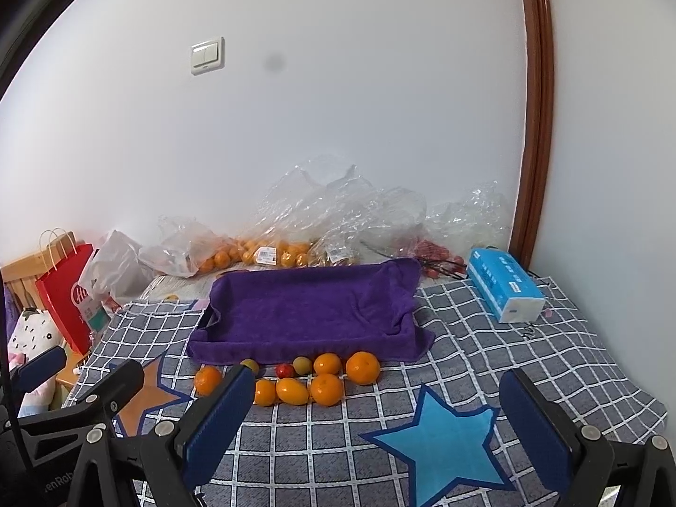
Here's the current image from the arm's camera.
<question>Suppose the right arm holds the large orange at (x=361, y=368) and the left arm holds the blue tissue box at (x=502, y=283), each across its width. Which arm has its fingers closer together, right arm or left arm?</question>
<answer>right arm</answer>
<question>Would making a life-size cutout of the large orange at (x=361, y=368) as large as the blue tissue box at (x=502, y=283) really is require scaling it up?</question>
<answer>yes</answer>
